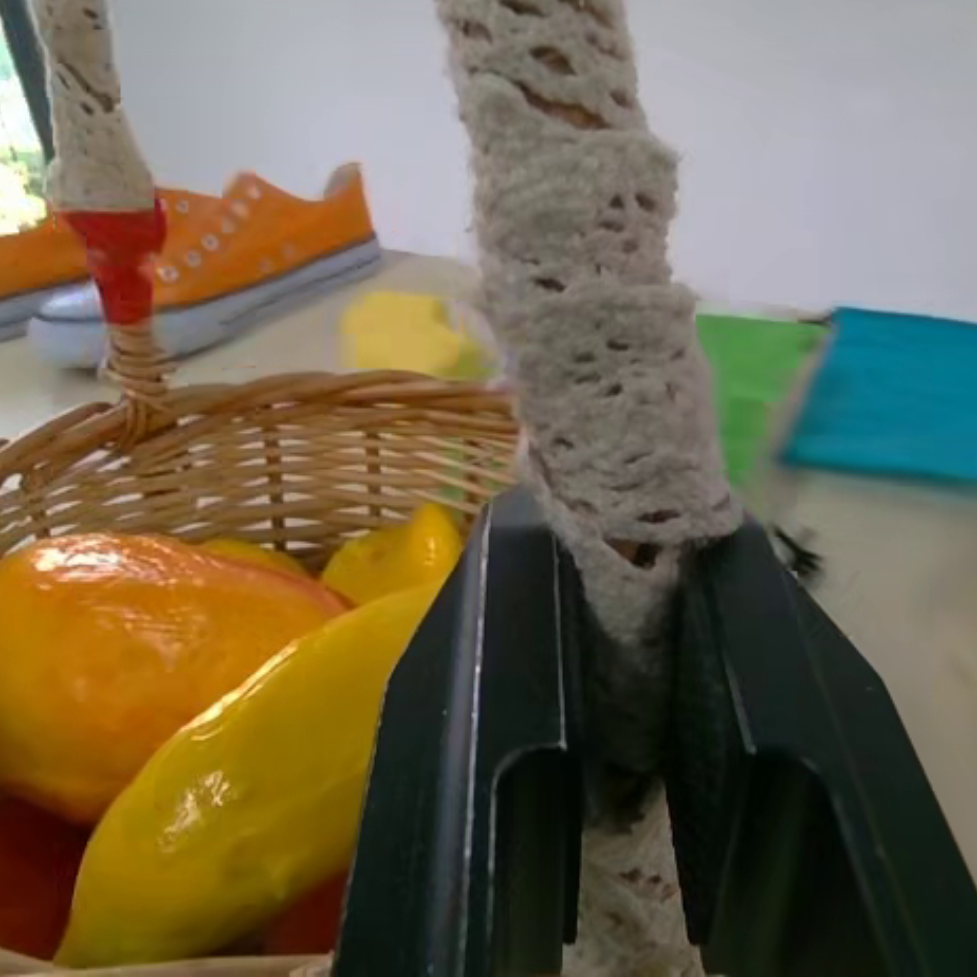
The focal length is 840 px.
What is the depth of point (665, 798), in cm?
7.3
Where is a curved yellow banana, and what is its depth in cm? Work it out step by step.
Location: (254, 789)
Endpoints: (204, 710), (335, 878)
Size in the image = sqrt((335 - 204)^2 + (878 - 710)^2) = 213 px
True size ≈ 4.0 cm
Depth = focal length * true size / size in the image = 840 * 4.0 / 213 = 15.8 cm
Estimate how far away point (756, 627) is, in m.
0.063
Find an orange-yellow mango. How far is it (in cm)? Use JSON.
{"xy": [106, 662], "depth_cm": 18.9}
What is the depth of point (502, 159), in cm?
6.8
